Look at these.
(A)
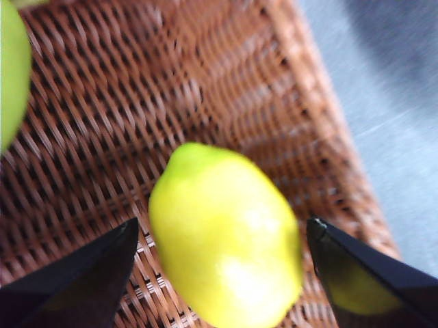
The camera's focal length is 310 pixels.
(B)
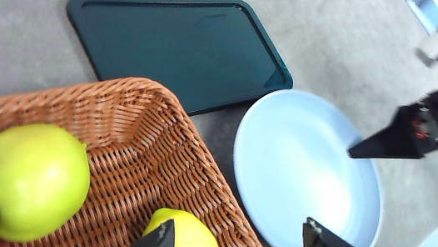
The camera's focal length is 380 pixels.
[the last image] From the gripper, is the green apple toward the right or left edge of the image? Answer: Left.
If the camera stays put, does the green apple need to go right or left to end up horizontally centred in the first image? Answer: Right.
